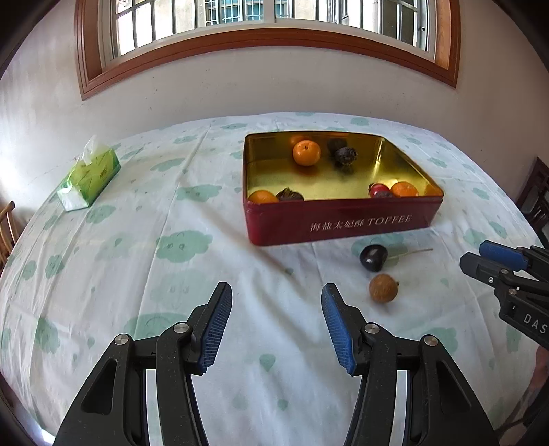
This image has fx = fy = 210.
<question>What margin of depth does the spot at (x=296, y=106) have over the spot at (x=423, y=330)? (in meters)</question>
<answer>Something like 0.482 m.</answer>
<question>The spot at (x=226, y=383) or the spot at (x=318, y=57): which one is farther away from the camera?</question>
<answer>The spot at (x=318, y=57), it's more distant.</answer>
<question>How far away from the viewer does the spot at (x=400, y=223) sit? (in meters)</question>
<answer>The depth is 0.209 m.</answer>
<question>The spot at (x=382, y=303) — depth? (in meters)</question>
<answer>Approximately 0.160 m.</answer>
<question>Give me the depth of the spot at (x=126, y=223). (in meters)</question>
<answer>The depth is 0.234 m.</answer>
